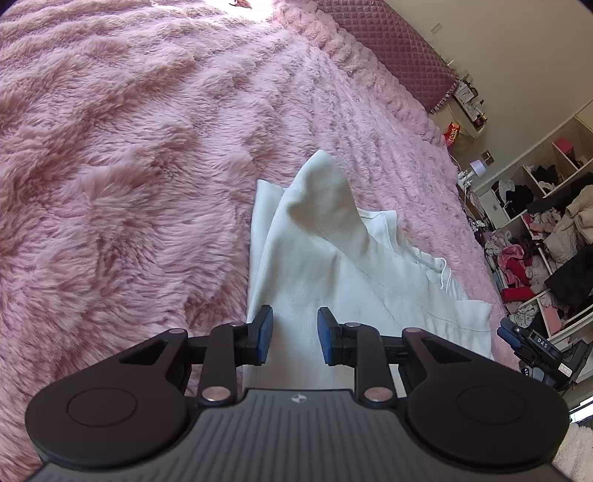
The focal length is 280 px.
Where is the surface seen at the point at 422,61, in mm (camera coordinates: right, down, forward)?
(824, -1222, 1380)

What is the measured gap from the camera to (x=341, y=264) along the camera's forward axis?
0.22 metres

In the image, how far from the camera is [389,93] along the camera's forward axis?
122.1cm

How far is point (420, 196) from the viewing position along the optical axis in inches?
22.66

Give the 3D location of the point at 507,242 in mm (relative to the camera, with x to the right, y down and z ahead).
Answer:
(1933, -51, 2017)

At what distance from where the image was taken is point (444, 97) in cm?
153.4

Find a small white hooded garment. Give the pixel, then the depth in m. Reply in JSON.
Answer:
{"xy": [315, 252], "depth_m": 0.207}

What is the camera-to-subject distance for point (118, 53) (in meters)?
0.19

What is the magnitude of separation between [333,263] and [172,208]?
12.4cm

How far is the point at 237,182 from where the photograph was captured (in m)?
0.21

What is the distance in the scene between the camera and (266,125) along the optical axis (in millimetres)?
303

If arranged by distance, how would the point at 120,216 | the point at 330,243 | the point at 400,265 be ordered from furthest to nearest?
the point at 400,265 → the point at 330,243 → the point at 120,216

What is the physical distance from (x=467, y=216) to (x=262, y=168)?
1413 millimetres

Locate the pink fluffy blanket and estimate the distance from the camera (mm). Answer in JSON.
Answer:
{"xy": [129, 148], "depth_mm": 155}

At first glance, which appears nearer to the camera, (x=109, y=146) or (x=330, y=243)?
(x=109, y=146)

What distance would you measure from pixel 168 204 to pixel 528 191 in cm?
313.4

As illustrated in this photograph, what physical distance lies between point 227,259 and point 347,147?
34.8 centimetres

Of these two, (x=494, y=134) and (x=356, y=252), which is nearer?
(x=356, y=252)

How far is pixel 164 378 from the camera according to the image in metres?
0.06
